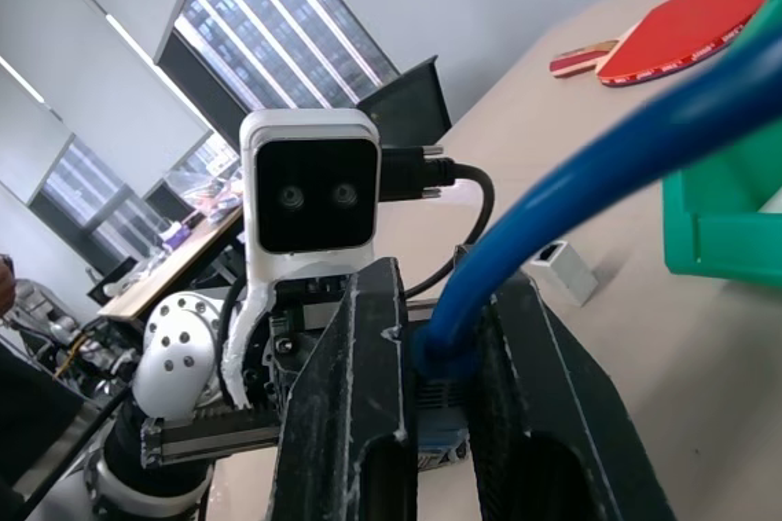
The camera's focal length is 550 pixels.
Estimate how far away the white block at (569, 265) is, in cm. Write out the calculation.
Physical size ≈ 2.1 cm
Edge pixels: (554, 286), (578, 255)
Size in the image = sqrt((578 - 554)^2 + (286 - 255)^2) = 39 px
Depth = focal length * physical size / size in the image = 550 * 2.1 / 39 = 29.6 cm
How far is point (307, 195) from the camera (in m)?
0.183
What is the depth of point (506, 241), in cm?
5.7
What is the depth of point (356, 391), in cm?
6.1
